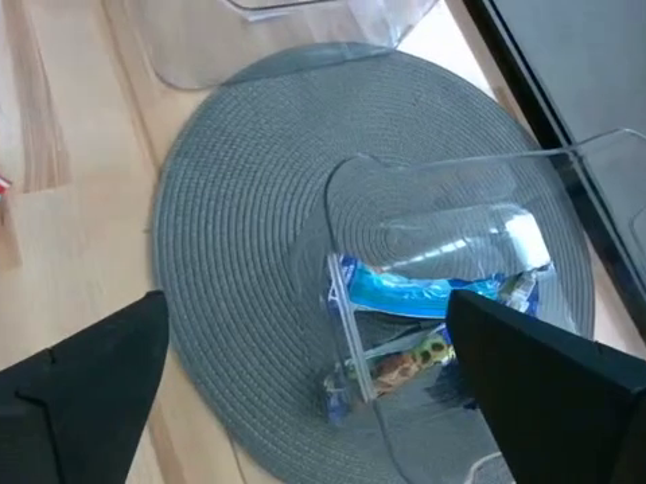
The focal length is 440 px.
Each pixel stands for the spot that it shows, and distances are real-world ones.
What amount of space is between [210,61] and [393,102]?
162mm

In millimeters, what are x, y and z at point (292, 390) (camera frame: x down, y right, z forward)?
(99, -21, 293)

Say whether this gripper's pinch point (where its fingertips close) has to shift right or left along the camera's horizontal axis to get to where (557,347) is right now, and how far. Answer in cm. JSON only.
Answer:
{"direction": "right", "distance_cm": 4.0}

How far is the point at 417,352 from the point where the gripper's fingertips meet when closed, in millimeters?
200

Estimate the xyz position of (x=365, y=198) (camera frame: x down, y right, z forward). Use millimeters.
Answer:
(-35, 33, 356)

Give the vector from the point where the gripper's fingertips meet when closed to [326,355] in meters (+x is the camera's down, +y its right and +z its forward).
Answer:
(0.061, 0.002, 0.198)

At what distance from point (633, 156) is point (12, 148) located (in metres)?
0.546

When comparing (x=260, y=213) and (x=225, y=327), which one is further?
(x=260, y=213)

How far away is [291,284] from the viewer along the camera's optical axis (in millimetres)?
314

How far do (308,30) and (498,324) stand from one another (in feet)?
1.195

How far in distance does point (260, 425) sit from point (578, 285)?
11.77 inches

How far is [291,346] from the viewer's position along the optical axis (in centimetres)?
30.2

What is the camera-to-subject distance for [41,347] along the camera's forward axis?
249mm

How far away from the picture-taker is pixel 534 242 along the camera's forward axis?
0.400 metres

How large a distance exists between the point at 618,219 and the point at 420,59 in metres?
0.234

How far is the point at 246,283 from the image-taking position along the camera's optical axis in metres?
0.303

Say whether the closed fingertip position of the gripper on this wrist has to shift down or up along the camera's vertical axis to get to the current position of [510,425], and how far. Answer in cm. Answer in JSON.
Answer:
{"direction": "down", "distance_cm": 1.8}

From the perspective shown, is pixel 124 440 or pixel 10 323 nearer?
pixel 124 440

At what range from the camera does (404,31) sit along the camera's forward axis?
42.6 cm

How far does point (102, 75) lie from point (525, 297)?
1.172 ft

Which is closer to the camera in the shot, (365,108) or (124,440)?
(124,440)

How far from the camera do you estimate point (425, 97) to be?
41.0 cm

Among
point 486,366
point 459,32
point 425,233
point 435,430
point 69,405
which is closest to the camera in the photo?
point 69,405

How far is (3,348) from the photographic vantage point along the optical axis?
0.242 metres

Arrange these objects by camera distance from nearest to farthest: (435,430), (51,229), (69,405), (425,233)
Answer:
(69,405), (51,229), (435,430), (425,233)

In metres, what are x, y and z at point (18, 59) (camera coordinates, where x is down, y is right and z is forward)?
(-0.132, -0.220, 0.293)

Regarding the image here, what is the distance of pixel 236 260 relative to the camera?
1.001 feet
